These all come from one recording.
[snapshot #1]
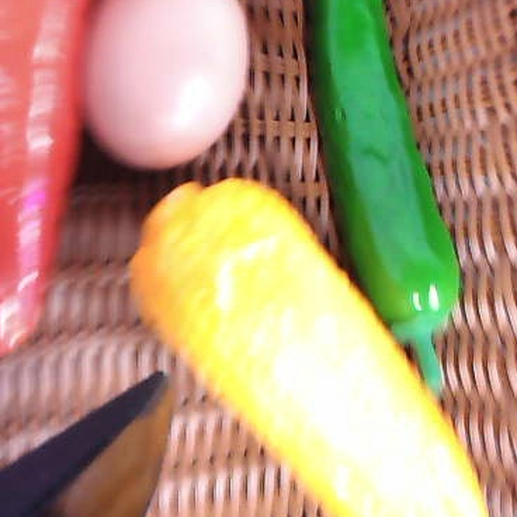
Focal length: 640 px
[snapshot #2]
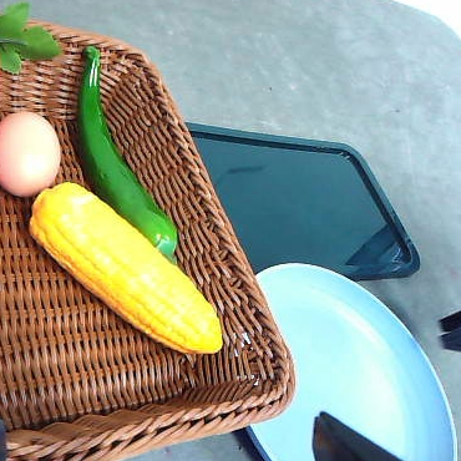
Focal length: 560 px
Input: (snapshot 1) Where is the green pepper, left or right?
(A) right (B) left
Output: (A)
